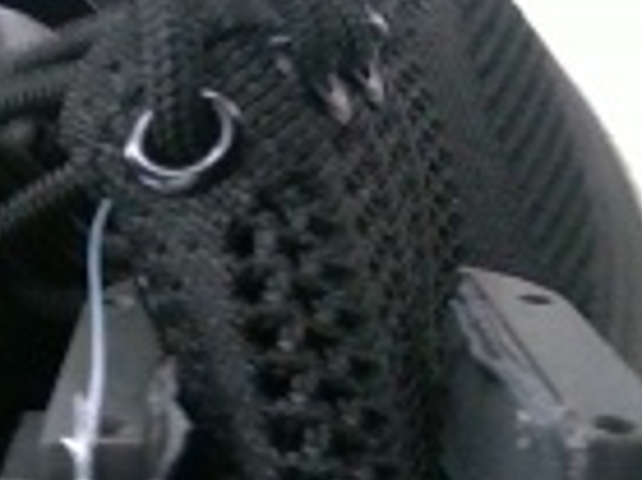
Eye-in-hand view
What depth does the camera see pixel <154, 131> at? No need to be exact.
Answer:
11 centimetres
the depth at pixel <602, 48>? No need to be exact.
Answer:
52 centimetres
Is distance camera to pixel <316, 16> smaller than 25 centimetres?
Answer:
yes
Pixel <237, 279> is how far from the camera? No need to be exact.
Answer:
10 centimetres
At what distance from the camera does pixel <293, 468> appear? No need to be exact.
Answer:
10 centimetres
quick q: pixel <427, 242> under 20 centimetres from the cam?
Answer:
yes
Quick one: depth of pixel <113, 85>? No need to be exact.
Answer:
11 centimetres
